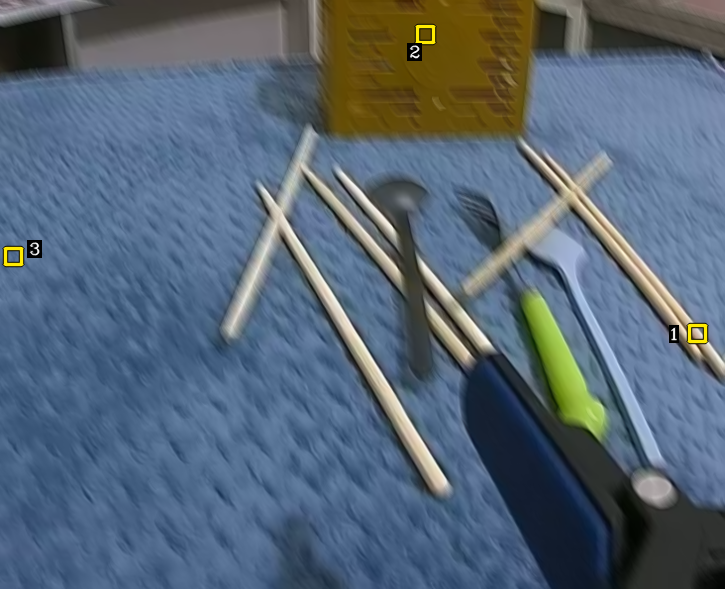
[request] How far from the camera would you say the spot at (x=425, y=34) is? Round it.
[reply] 38 cm
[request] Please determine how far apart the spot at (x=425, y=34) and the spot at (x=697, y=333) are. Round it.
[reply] 25 cm
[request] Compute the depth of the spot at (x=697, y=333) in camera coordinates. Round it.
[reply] 26 cm
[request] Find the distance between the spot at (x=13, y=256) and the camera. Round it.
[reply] 27 cm
